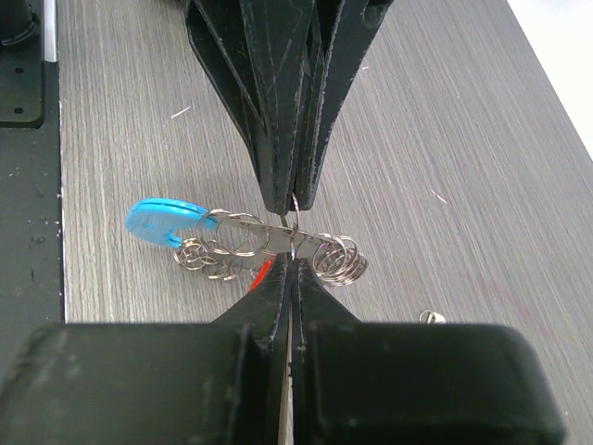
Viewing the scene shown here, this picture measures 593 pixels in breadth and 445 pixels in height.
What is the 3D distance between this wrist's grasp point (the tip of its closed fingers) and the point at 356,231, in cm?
21.9

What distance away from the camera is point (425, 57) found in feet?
1.644

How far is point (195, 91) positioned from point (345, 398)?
0.372 metres

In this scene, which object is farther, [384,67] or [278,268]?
[384,67]

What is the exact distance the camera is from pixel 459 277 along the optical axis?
0.381m

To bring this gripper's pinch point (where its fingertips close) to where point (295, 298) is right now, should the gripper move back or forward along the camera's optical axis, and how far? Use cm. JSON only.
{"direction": "back", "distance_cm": 5.1}

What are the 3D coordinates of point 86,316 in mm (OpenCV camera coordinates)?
(-151, 68, 257)

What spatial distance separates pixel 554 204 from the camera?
0.478 m

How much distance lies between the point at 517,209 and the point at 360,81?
253 millimetres

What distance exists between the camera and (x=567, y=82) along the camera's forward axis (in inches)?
23.40

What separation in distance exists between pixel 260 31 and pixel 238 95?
53 millimetres

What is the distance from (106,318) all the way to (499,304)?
0.377 metres

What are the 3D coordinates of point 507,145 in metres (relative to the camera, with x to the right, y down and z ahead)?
(0.286, -0.105, 0.491)

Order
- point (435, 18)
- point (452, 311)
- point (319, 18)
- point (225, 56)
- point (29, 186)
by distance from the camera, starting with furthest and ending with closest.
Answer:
point (435, 18) → point (452, 311) → point (29, 186) → point (225, 56) → point (319, 18)

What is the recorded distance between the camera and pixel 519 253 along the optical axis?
1.388 ft

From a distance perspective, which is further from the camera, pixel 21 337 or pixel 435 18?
pixel 435 18

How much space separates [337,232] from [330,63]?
25.7 cm

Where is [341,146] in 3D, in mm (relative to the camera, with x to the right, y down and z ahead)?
(47, -82, 393)

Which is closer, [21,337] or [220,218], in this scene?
[220,218]

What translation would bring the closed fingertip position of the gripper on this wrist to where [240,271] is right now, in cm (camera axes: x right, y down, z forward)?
(-4.5, 2.3, 15.5)

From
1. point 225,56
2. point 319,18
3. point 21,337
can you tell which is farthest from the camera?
point 21,337

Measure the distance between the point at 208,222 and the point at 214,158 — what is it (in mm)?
171

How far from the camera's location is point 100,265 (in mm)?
272

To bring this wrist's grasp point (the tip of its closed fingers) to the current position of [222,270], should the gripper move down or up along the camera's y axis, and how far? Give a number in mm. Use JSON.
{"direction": "down", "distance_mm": 22}

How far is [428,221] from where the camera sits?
1.295 ft

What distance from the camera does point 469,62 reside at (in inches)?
21.00

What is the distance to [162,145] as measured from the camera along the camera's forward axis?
0.324m
